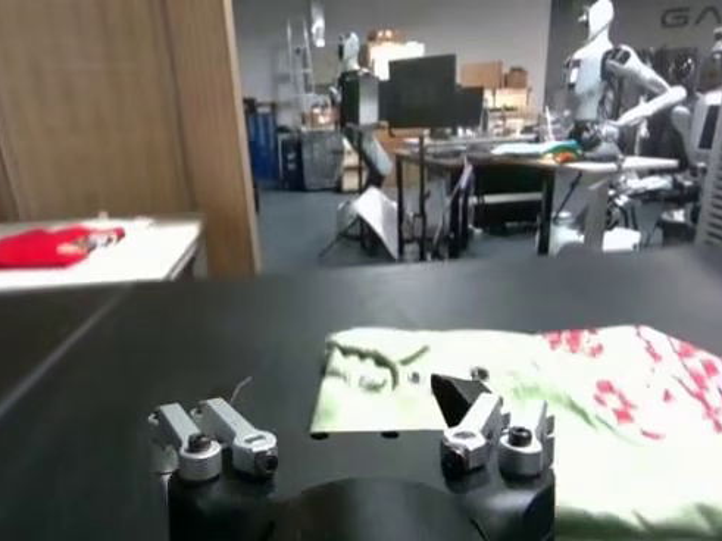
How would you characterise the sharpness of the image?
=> The image is somewhat soft and blurry, with limited fine detail.
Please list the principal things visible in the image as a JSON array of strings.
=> ["dark tabletop", "patterned fabric", "metallic gripper parts", "red fabric item", "white-topped table", "wooden panel", "humanoid robot", "monitor", "desk", "cardboard boxes", "ladder"]
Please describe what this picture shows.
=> The picture shows a dark tabletop with a patterned piece of fabric on it, viewed from above a pair of metallic gripper mechanisms, with a cluttered robotics workspace in the background.
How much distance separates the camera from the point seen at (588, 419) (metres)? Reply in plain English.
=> About 0.32 metres from the camera.
